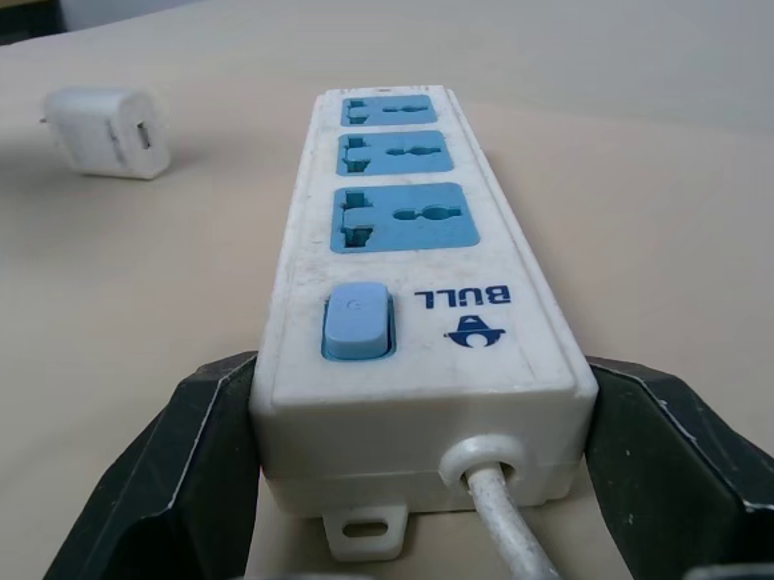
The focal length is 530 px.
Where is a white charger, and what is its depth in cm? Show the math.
Position in the image: (108, 130)
Edges: (52, 134), (164, 134)
Size in pixels = 164 − 52 = 112 px
True size ≈ 4.8 cm
Depth = focal length × true size ÷ size in pixels = 530 × 4.8 ÷ 112 = 22.7 cm
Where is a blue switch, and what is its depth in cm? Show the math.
Position in the image: (357, 323)
Edges: (325, 321), (389, 321)
Size in pixels = 389 − 325 = 64 px
True size ≈ 1.1 cm
Depth = focal length × true size ÷ size in pixels = 530 × 1.1 ÷ 64 = 9.1 cm
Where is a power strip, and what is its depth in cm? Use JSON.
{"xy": [422, 359], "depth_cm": 8.6}
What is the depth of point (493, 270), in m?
0.105
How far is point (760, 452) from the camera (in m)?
0.063
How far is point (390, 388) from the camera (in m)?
0.081
